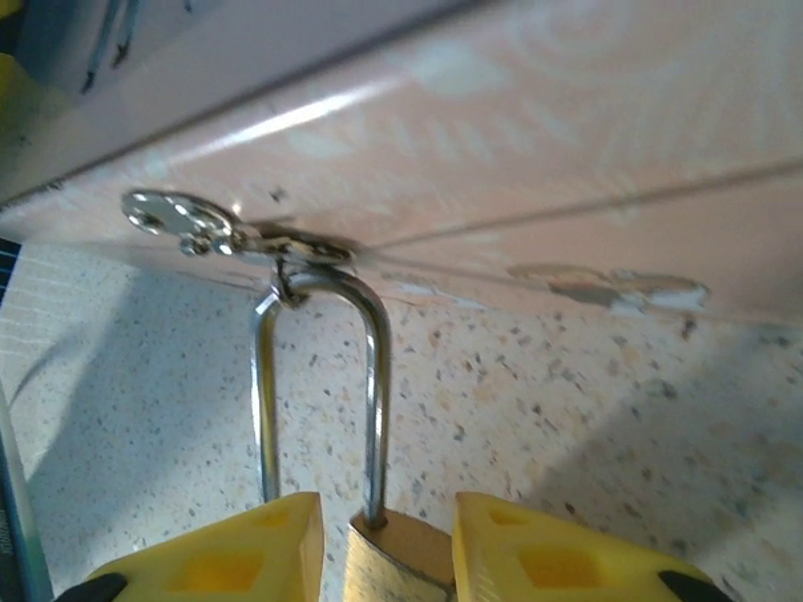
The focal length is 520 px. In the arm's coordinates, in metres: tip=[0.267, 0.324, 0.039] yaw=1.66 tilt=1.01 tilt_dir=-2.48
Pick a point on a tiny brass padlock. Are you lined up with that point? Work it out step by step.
Tiny brass padlock: pixel (398, 572)
Going straight down, the gripper lands at: (478, 513)
Offset right in the image ≈ -0.006 m
Offset up in the image ≈ -0.011 m
Image right, in the arm's axes = (cos(yaw), sin(yaw)) = (cos(1.66), sin(1.66)) = (-0.089, 0.996)
Image up, in the arm's axes = (-sin(yaw), cos(yaw)) = (-0.996, -0.089)
Move = offset right × image right + offset up × image up = -0.006 × (-0.089, 0.996) + (-0.011) × (-0.996, -0.089) = (0.011, -0.005) m
Target = tip + move = (0.267, 0.324) + (0.011, -0.005) = (0.278, 0.319) m
Length of the move = √(0.011² + (-0.005)²) = 0.012 m
Lined up (within 0.02 m)? 0.012 < 0.02, so yes
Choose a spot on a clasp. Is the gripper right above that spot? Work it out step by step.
Clasp: pixel (178, 219)
Going straight down, the gripper lands at: (478, 513)
Offset right in the image ≈ 0.004 m
Offset up in the image ≈ 0.039 m
Image right, in the arm's axes = (cos(yaw), sin(yaw)) = (cos(1.66), sin(1.66)) = (-0.089, 0.996)
Image up, in the arm's axes = (-sin(yaw), cos(yaw)) = (-0.996, -0.089)
Move = offset right × image right + offset up × image up = 0.004 × (-0.089, 0.996) + 0.039 × (-0.996, -0.089) = (-0.039, 0.001) m
Target = tip + move = (0.267, 0.324) + (-0.039, 0.001) = (0.228, 0.325) m
Length of the move = √((-0.039)² + 0.001²) = 0.039 m
Lined up (within 0.02 m)? 0.039 ≥ 0.02, so no
